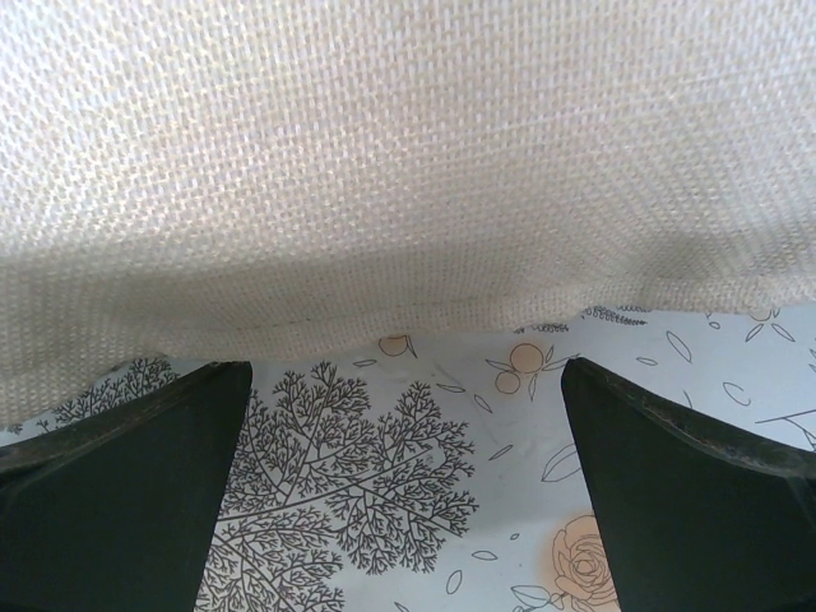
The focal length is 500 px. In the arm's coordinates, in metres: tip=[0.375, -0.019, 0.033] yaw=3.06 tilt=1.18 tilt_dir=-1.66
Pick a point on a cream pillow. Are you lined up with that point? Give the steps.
Cream pillow: at (408, 153)
Spot straight below the gripper: (404, 368)
Offset right in the image ≈ 0.001 m
Offset up in the image ≈ 0.018 m
Image right, in the arm's axes = (cos(yaw), sin(yaw)) = (cos(3.06), sin(3.06)) = (-0.997, 0.082)
Image up, in the arm's axes = (-sin(yaw), cos(yaw)) = (-0.082, -0.997)
Move = offset right · image right + offset up · image up = 0.001 · (-0.997, 0.082) + 0.018 · (-0.082, -0.997) = (-0.002, -0.018) m
Goal = tip + move = (0.375, -0.019) + (-0.002, -0.018) = (0.373, -0.037) m
Distance to move = √((-0.002)² + (-0.018)²) = 0.018 m
Lined up (within 0.02 m)? 0.018 < 0.02, so yes
